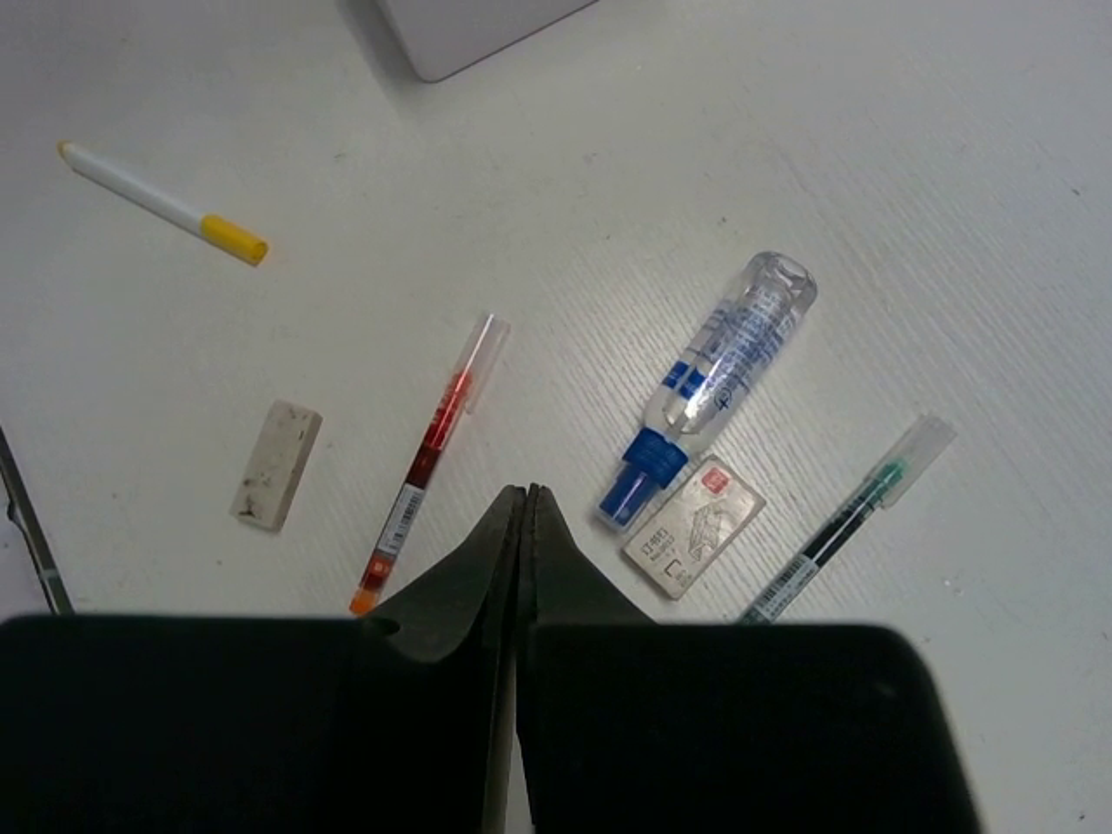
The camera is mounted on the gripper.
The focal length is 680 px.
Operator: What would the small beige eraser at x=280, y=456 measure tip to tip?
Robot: 2.1in
